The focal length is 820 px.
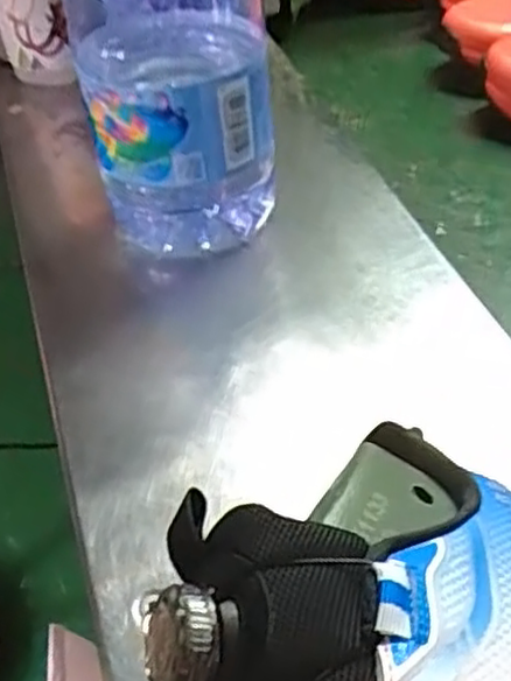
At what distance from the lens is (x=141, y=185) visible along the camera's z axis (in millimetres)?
488

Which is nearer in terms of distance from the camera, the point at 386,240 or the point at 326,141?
the point at 386,240

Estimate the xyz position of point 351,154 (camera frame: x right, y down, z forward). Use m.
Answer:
(0.064, -0.115, 0.566)

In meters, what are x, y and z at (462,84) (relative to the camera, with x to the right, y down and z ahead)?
(0.170, -0.201, 0.717)

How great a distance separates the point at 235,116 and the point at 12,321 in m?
1.190

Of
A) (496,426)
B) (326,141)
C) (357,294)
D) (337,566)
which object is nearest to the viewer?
(337,566)

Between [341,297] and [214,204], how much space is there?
91 millimetres

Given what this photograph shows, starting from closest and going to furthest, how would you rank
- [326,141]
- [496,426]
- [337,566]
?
[337,566] < [496,426] < [326,141]

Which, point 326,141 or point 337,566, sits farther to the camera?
point 326,141

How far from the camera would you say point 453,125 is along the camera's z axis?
2.201 feet

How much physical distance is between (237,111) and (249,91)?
0.012m

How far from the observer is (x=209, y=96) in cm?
44.8

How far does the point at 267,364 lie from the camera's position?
16.95 inches

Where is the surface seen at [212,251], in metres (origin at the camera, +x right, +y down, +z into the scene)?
(-0.024, -0.049, 0.517)

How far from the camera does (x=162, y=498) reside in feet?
1.219

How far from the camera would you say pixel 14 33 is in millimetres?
683

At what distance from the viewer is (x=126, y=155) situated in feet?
1.568

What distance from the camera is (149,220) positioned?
0.502 m

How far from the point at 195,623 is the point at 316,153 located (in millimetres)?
455

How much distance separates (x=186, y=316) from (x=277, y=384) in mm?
91

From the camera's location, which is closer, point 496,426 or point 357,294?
point 496,426

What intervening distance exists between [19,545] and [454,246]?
0.974m

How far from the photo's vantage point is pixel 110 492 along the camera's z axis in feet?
1.227
